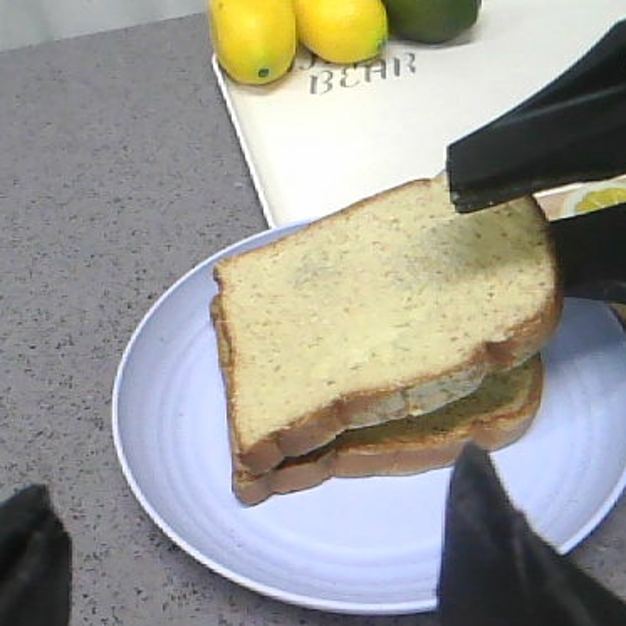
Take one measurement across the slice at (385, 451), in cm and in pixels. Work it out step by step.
Physical size ≈ 13.2 cm
Edge pixels: (248, 504), (541, 393)
Apparent size = √((541 - 248)² + (504 - 393)²) = 313 px
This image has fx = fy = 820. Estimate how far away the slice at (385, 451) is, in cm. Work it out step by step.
Depth = focal length · physical size / apparent size = 820 · 13.2 / 313 = 34.6 cm
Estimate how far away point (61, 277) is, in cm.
47.5
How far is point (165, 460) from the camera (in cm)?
35.7
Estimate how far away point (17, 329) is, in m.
0.448
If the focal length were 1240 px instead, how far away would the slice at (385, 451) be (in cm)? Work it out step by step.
Depth = focal length · physical size / apparent size = 1240 · 13.2 / 313 = 52.3 cm
